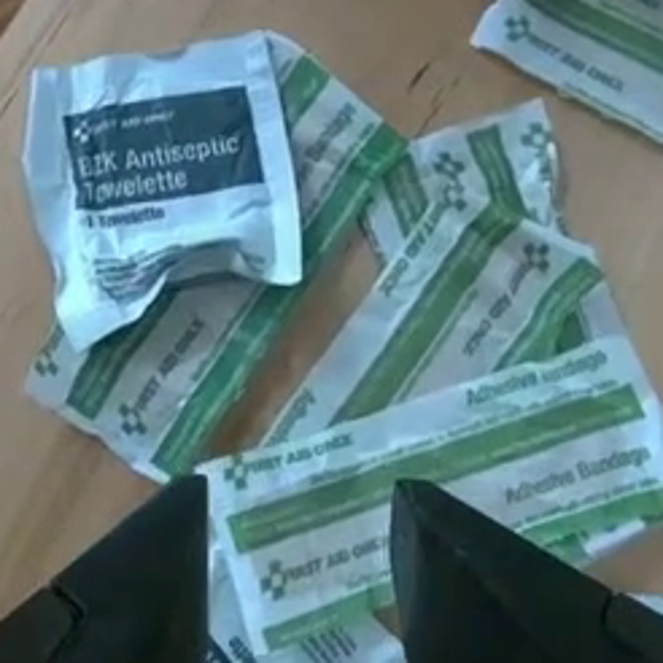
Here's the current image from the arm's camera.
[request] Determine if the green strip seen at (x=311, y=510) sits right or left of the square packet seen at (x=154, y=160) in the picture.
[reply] Right
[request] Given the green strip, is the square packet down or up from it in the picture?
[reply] Up
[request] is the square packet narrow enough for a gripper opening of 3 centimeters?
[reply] Nope
